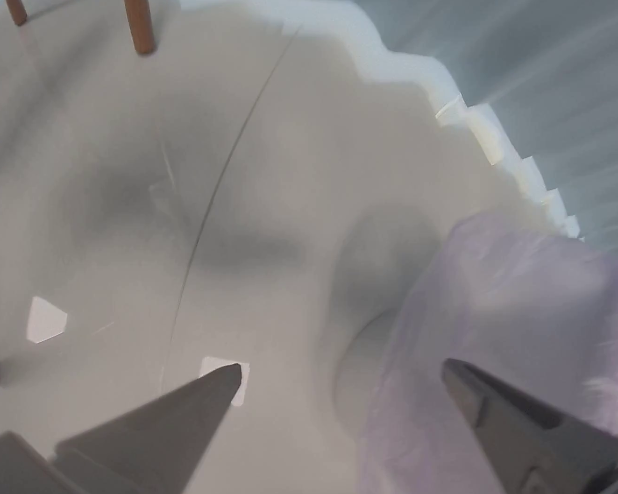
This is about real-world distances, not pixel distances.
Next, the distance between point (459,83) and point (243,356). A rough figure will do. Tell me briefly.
Approximately 58 cm.

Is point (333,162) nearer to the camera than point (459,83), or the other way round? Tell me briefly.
Point (333,162).

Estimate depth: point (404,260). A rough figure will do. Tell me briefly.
31 cm.

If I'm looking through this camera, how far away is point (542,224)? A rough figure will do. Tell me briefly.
Somewhere near 50 cm.

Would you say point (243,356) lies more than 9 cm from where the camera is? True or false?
True

